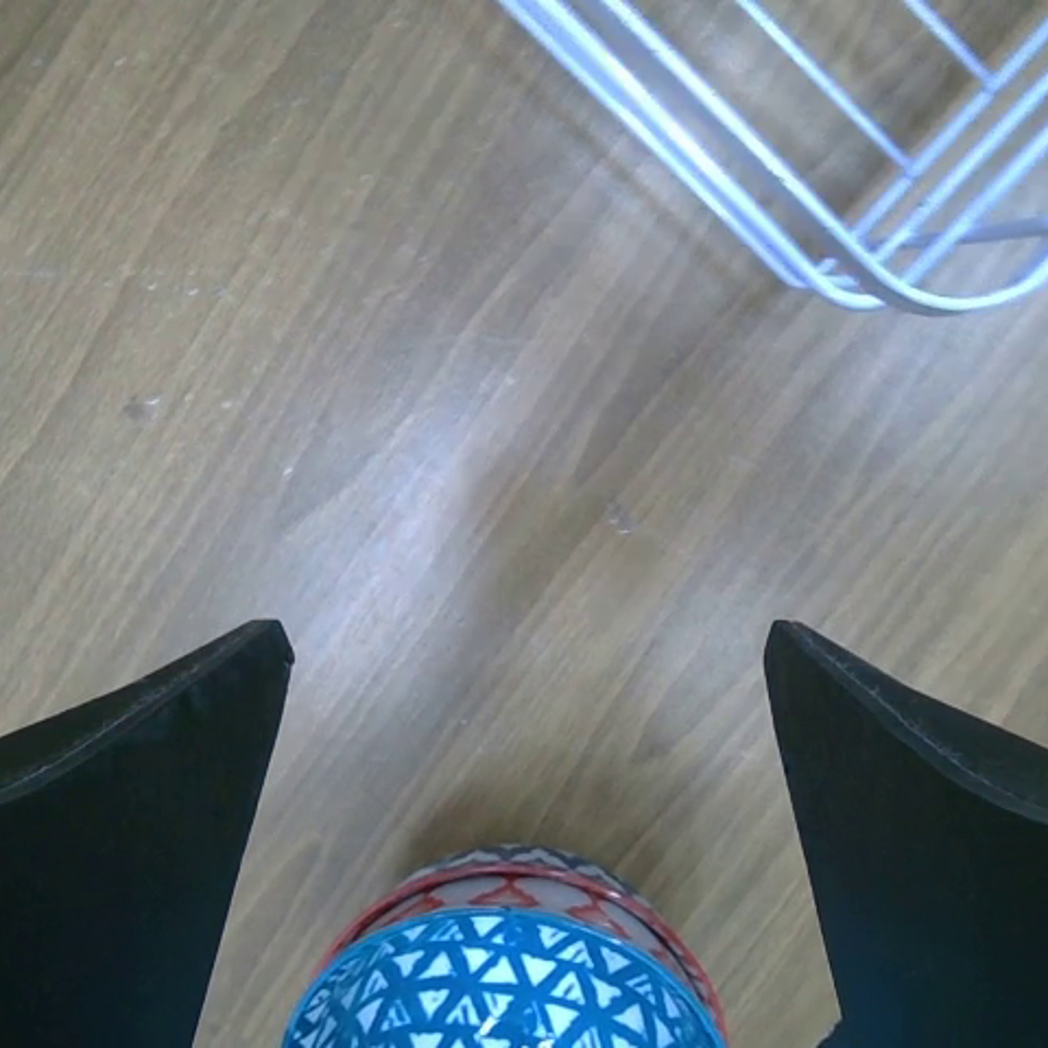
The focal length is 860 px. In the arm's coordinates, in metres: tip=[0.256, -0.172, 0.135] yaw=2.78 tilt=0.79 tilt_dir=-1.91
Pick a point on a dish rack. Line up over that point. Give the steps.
Dish rack: at (959, 175)
Spot straight below the gripper: (552, 563)
Offset right in the picture ~ 0.121 m
Offset up in the picture ~ 0.115 m
Picture right, in the arm's axes = (cos(yaw), sin(yaw)) = (cos(2.78), sin(2.78)) = (-0.935, 0.354)
Picture up, in the arm's axes = (-sin(yaw), cos(yaw)) = (-0.354, -0.935)
Move = offset right * picture right + offset up * picture up = 0.121 * (-0.935, 0.354) + 0.115 * (-0.354, -0.935) = (-0.154, -0.065) m
New position = tip + move = (0.256, -0.172) + (-0.154, -0.065) = (0.102, -0.237) m
Distance to move = sqrt((-0.154)**2 + (-0.065)**2) = 0.167 m
Lined up to begin with (within 0.02 m)? 0.167 >= 0.02, so no
